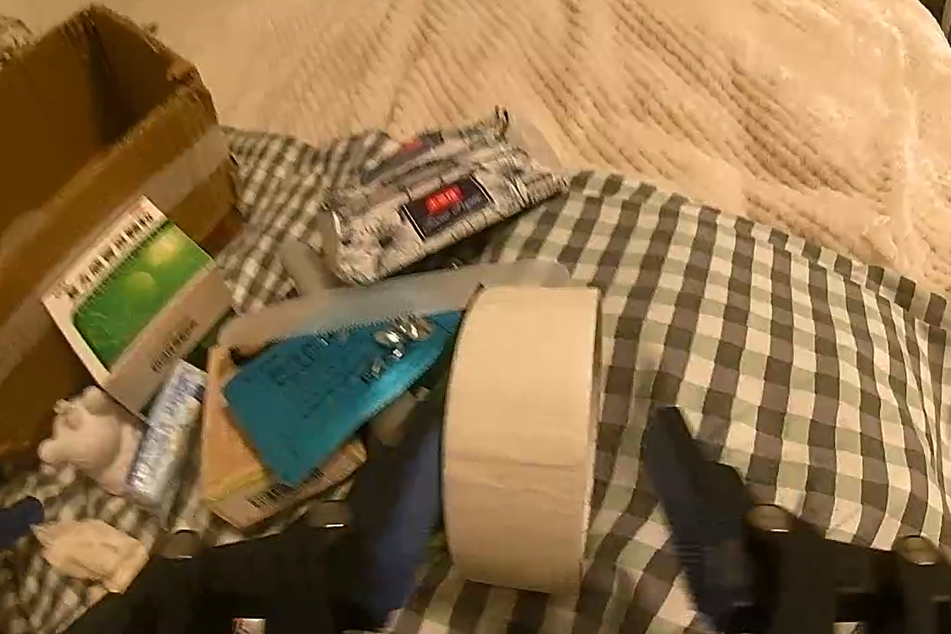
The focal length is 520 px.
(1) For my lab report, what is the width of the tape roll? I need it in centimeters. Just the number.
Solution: 3
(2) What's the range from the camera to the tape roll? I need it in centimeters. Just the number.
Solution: 10
